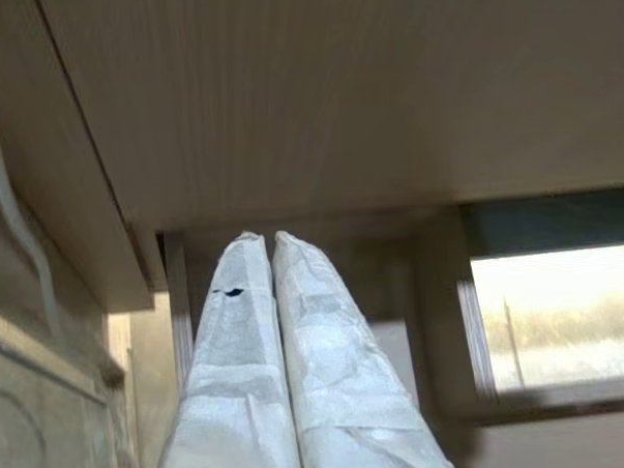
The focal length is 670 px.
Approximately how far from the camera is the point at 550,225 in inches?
32.29

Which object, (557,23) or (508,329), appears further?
(508,329)

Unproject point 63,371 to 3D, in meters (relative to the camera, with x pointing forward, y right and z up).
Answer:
(0.587, -0.230, -0.126)

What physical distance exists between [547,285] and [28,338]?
0.785 metres

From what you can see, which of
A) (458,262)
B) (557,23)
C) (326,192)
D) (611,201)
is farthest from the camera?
(611,201)

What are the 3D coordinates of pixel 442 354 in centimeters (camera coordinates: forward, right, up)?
(67.3, 12.2, -11.9)

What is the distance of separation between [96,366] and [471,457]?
40.7cm

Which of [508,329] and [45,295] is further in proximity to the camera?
[508,329]

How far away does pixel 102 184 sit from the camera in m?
0.415

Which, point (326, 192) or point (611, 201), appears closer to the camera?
point (326, 192)

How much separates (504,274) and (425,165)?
589mm

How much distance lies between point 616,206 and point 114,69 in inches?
27.17

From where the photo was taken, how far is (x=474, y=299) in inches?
24.66

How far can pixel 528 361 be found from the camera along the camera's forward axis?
1001 mm

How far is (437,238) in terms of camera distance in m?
0.668

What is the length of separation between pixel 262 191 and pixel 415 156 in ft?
0.342

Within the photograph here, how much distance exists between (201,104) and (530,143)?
23.5cm

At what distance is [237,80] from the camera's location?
0.334 m

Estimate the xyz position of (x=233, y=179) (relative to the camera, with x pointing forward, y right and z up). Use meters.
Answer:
(0.448, -0.054, 0.035)

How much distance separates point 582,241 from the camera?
82.9 centimetres

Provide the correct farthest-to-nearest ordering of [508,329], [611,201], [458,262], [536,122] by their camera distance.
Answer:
1. [508,329]
2. [611,201]
3. [458,262]
4. [536,122]

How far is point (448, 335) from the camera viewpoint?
65.4cm

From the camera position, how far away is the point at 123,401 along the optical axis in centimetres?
84.2
